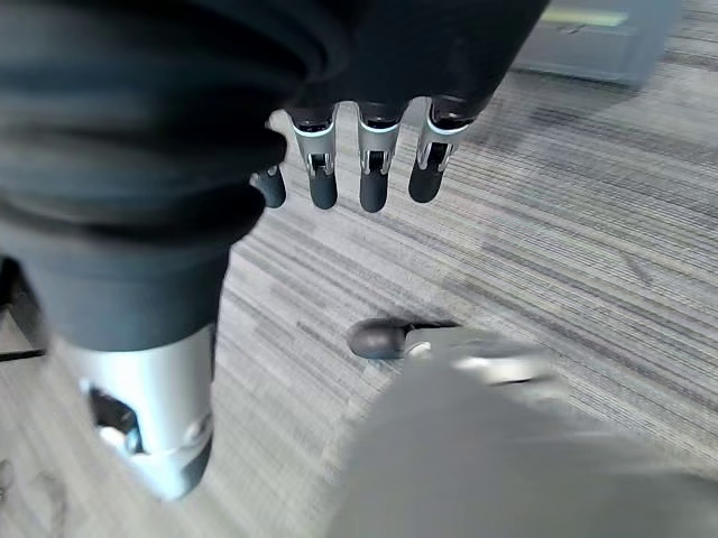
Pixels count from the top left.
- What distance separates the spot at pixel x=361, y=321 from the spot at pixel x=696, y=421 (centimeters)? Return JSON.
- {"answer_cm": 49.3}
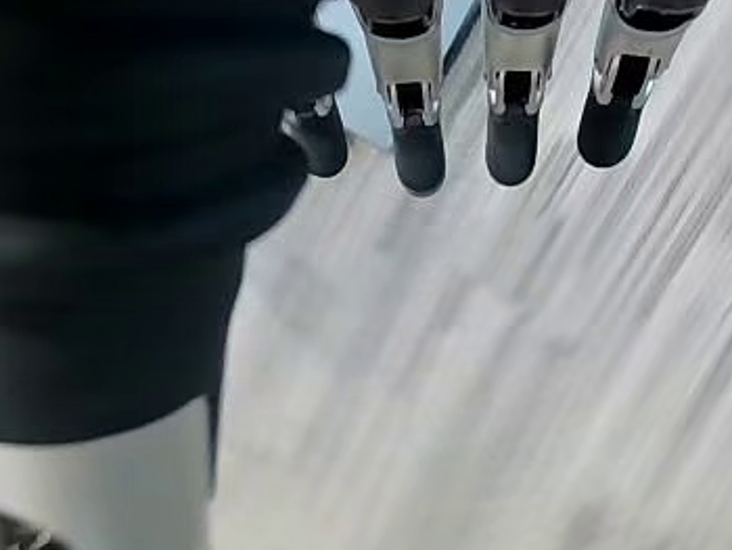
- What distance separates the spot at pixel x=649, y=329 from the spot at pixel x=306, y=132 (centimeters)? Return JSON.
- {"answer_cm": 67.0}
